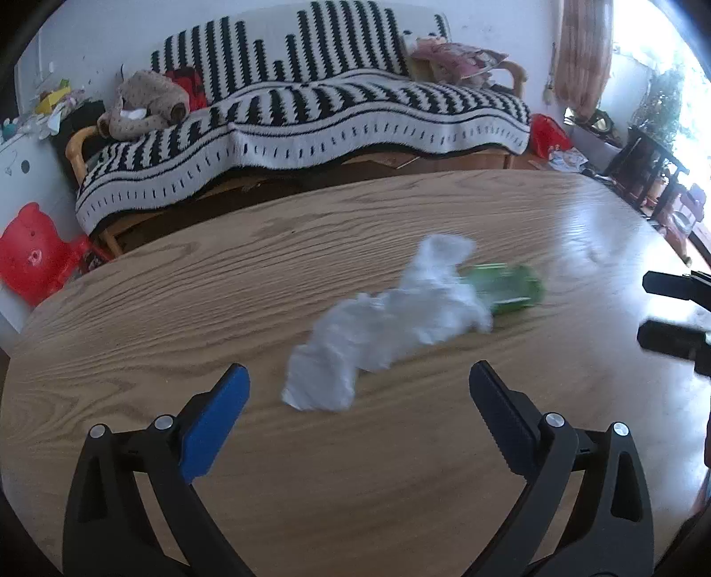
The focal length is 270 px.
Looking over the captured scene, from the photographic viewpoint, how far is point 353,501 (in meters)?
0.109

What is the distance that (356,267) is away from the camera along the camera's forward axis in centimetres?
21.7

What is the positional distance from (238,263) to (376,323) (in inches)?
5.81

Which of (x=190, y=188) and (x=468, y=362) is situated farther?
(x=190, y=188)

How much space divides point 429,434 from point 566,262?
8.78 inches

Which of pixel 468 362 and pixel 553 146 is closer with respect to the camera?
pixel 468 362

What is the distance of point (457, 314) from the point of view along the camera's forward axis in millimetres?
138

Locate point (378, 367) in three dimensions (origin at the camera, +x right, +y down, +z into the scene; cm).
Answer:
(1.2, 4.4, 14.6)

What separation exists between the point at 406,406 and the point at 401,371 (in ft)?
0.076

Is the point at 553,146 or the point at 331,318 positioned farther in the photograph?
the point at 553,146

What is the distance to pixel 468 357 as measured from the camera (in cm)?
16.2

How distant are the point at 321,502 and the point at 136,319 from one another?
0.214 metres

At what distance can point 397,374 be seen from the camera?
158mm

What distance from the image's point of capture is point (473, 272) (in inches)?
7.03

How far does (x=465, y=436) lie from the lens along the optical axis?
12.9 centimetres

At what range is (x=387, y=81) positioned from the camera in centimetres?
75.6

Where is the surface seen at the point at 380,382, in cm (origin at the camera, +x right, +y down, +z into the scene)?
(1.4, 5.7, 15.4)

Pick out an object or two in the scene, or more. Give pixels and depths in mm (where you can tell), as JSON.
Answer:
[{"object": "wooden table", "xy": [221, 293], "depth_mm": 204}, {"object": "black-and-white blanket", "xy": [310, 120], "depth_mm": 616}, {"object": "stuffed toy", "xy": [141, 102]}, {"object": "red plastic stool", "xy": [30, 253]}, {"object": "crumpled white tissue", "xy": [391, 320], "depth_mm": 141}, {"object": "flattened green carton", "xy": [507, 286], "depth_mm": 174}]
